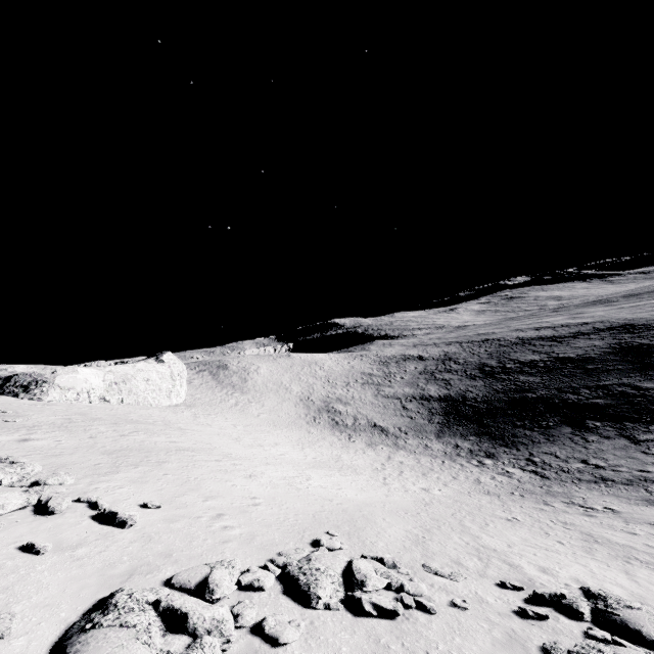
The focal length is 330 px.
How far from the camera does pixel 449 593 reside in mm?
9844

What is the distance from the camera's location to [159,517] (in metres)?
11.9

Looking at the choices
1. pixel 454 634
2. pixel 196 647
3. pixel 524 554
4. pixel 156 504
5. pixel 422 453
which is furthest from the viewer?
pixel 422 453

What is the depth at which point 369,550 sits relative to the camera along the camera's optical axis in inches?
490

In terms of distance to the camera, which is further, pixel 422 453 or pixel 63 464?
pixel 422 453

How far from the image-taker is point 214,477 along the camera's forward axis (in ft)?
57.6

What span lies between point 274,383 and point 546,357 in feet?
175

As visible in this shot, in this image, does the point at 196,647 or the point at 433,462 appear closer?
the point at 196,647

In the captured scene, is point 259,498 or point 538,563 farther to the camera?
point 259,498

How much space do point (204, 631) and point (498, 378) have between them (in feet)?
205

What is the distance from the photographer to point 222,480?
17.4 meters

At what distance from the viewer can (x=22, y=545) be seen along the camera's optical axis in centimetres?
886

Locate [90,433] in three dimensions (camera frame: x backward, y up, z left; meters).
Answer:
(-21.80, -7.12, 15.77)

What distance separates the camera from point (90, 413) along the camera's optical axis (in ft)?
98.2

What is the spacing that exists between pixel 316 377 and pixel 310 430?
25659 mm

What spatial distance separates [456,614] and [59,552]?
10762 mm

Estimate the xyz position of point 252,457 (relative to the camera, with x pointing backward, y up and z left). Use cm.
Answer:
(-2509, -1000, 569)

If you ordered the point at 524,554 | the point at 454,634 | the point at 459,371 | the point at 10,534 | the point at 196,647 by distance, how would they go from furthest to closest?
the point at 459,371 → the point at 524,554 → the point at 10,534 → the point at 454,634 → the point at 196,647

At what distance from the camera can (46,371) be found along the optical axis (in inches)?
1341

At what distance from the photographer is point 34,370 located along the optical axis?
1330 inches

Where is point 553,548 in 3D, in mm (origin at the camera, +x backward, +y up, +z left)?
(-14594, -9874, -10102)

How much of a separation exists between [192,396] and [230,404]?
6181mm

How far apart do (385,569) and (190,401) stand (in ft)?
151
